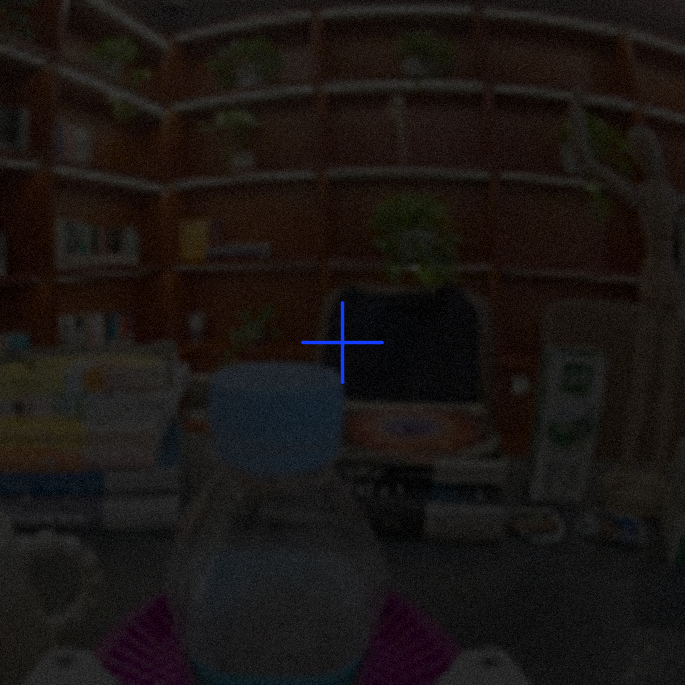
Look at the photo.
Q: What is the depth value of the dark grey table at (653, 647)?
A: Depth: 20.5 centimeters.
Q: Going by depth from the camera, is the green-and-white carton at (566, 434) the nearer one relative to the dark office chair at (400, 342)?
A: yes
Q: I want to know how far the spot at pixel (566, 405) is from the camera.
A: Estimated at 39.1 centimeters.
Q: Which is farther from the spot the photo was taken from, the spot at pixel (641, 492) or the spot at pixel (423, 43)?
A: The spot at pixel (423, 43) is the more distant one.
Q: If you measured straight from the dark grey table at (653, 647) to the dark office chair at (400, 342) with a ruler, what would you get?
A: About 82.6 centimeters apart.
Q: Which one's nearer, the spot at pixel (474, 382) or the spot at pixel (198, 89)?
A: The spot at pixel (474, 382), by the look of it.
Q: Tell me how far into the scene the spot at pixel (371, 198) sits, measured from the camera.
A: Approximately 235.7 centimeters.
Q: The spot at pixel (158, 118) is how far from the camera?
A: Its depth is about 238.1 centimeters.
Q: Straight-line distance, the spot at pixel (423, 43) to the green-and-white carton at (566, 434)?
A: Around 219.7 centimeters, point to point.
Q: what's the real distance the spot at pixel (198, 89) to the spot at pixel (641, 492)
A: ~270.2 centimeters
